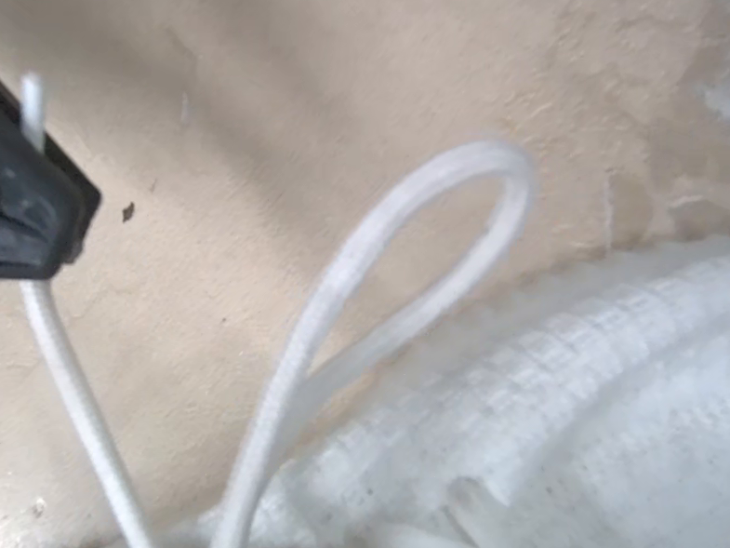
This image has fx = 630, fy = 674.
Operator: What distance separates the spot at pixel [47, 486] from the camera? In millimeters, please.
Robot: 156 mm
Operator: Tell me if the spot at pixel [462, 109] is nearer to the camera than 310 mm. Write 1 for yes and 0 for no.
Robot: 1
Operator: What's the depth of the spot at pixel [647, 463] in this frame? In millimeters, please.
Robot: 135 mm
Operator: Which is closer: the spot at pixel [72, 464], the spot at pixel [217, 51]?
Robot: the spot at pixel [72, 464]
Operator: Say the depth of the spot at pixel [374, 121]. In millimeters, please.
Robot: 177 mm
